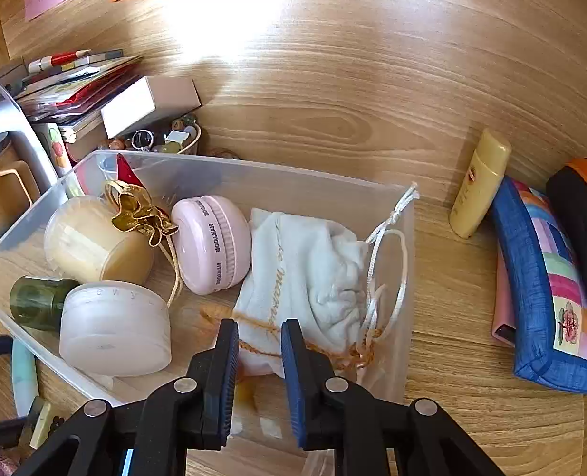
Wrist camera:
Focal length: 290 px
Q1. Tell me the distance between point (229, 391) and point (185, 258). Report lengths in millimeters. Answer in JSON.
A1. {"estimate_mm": 112}

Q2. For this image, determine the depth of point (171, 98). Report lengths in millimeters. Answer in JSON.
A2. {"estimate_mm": 231}

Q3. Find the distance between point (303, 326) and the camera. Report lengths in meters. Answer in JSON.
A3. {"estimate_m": 0.133}

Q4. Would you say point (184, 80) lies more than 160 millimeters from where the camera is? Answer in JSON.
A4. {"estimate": true}

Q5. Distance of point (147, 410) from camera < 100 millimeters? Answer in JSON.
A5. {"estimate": true}

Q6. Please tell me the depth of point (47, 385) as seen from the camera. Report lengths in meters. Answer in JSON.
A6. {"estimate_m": 0.134}

